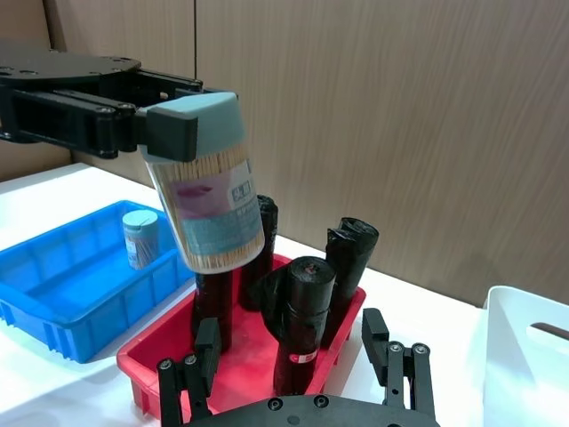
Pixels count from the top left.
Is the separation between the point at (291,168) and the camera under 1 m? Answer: Yes
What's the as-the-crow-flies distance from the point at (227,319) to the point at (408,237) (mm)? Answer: The distance of the point at (227,319) from the point at (408,237) is about 326 mm.
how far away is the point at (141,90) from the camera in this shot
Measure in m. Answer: The distance between the lens and the point at (141,90) is 0.188 m.
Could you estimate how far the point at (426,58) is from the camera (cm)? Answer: Looking through the camera, the point at (426,58) is about 46.0 cm away.
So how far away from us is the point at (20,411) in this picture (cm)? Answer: Looking through the camera, the point at (20,411) is about 33.8 cm away.
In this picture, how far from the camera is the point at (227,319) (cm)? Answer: The point at (227,319) has a depth from the camera of 39.4 cm.
